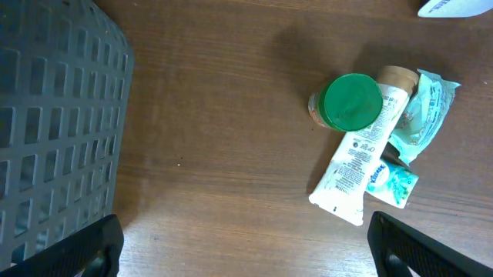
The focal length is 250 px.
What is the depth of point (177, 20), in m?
0.352
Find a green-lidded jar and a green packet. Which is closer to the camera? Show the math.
Green-lidded jar: at (344, 106), depth ≈ 27.8 cm
Green packet: at (420, 122), depth ≈ 31.9 cm
Comparison: 27.8 < 31.9
Closer to the camera: green-lidded jar
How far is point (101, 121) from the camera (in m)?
0.288
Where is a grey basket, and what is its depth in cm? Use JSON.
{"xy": [67, 60], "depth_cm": 20.3}
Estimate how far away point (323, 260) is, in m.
0.385
